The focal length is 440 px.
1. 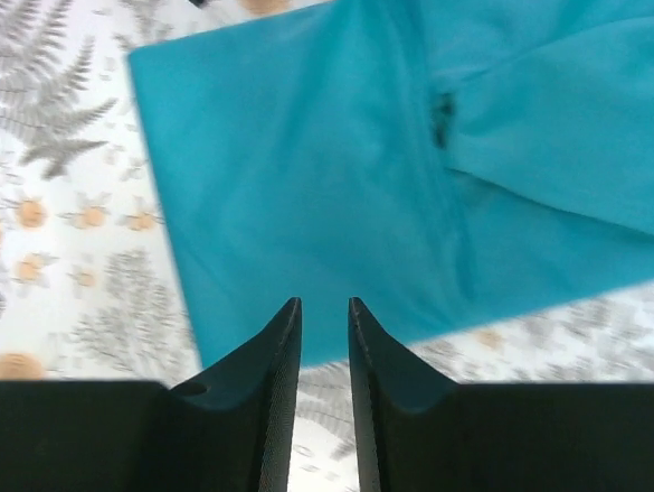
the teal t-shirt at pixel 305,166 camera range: 27.2 centimeters.
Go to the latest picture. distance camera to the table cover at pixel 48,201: 29.3 centimeters.
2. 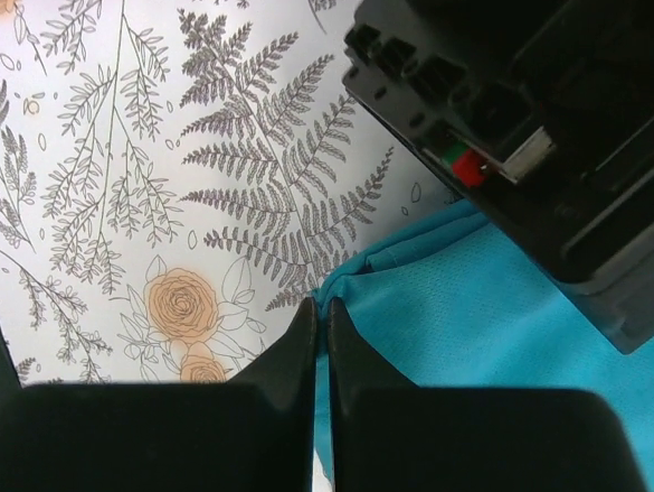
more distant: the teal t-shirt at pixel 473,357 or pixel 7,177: Pixel 7,177.
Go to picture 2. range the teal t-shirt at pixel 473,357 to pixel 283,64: 14.2 centimeters.
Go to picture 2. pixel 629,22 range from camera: 7.4 centimeters.
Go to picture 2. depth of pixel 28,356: 24.8 centimeters.
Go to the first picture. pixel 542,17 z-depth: 25.6 centimeters.
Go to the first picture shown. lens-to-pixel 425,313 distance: 27.3 centimeters.
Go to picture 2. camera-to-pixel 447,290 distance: 14.0 centimeters.
